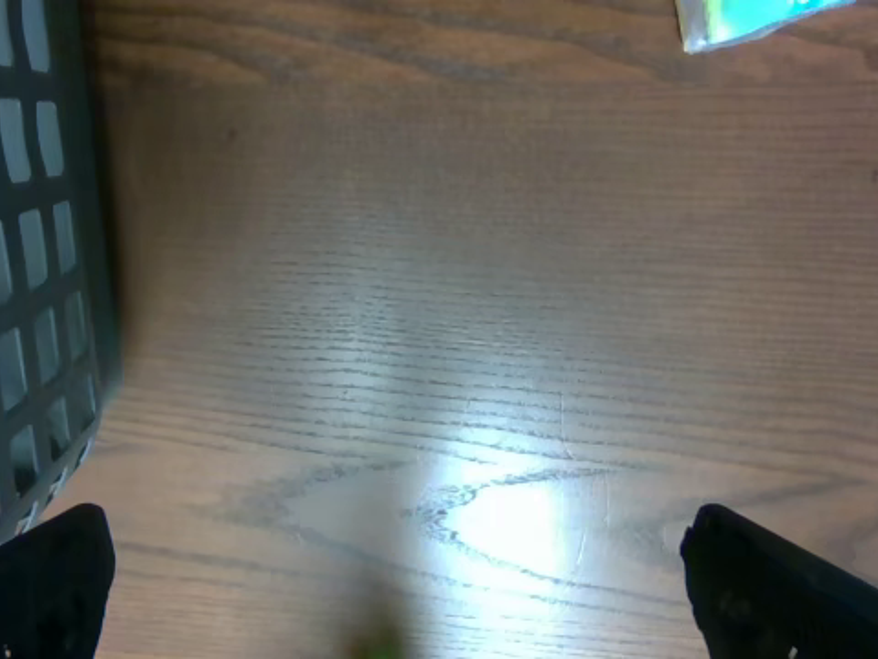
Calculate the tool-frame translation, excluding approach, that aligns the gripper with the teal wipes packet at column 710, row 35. 11.2 cm to the right and 7.4 cm up
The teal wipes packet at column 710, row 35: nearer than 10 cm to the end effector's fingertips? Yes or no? no
